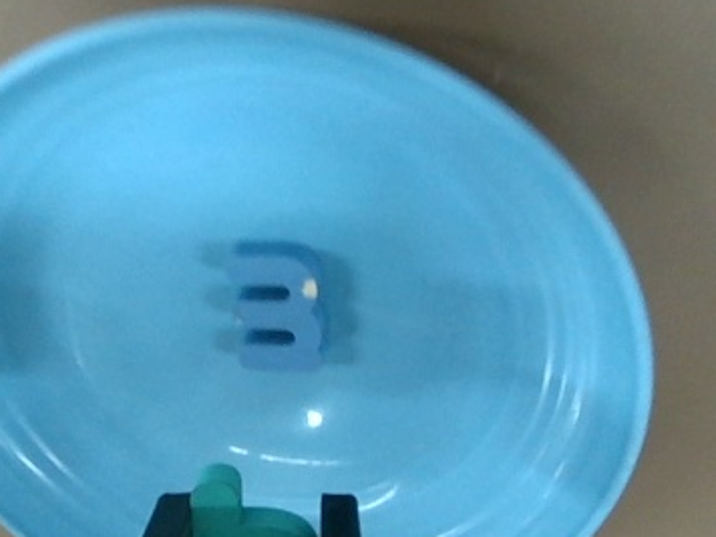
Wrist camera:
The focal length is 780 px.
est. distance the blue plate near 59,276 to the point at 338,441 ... 3.7 inches
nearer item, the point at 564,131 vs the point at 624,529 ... the point at 564,131
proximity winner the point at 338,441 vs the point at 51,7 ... the point at 51,7
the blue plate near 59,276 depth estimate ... 8.3 inches
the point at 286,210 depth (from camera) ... 7.7 inches
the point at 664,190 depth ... 7.6 inches
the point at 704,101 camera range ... 7.2 inches
